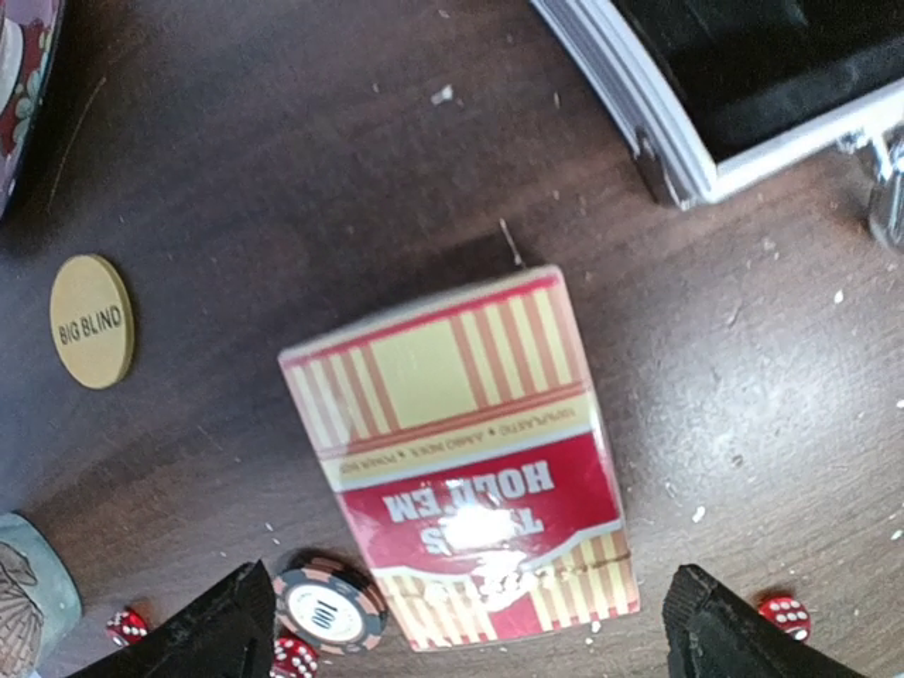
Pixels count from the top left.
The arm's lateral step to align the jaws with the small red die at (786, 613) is 0.104 metres right.
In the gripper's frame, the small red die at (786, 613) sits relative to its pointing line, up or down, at 0.038 metres down.
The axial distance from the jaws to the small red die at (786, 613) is 0.008 metres.
